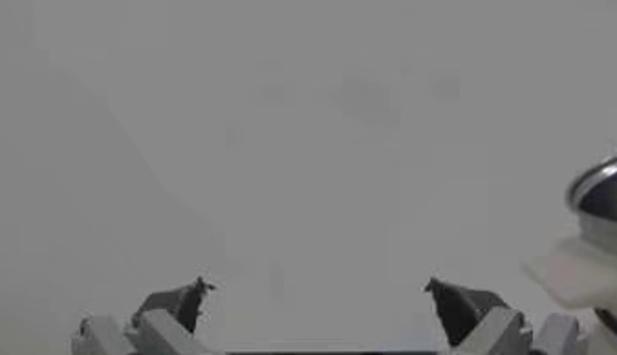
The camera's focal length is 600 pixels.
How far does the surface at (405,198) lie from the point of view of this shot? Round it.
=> About 0.65 m.
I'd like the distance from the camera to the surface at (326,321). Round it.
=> That's 0.67 m.
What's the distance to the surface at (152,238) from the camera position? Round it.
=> 0.64 m from the camera.
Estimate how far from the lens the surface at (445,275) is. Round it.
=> Approximately 0.67 m.
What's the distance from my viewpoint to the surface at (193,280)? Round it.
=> Looks like 0.65 m.
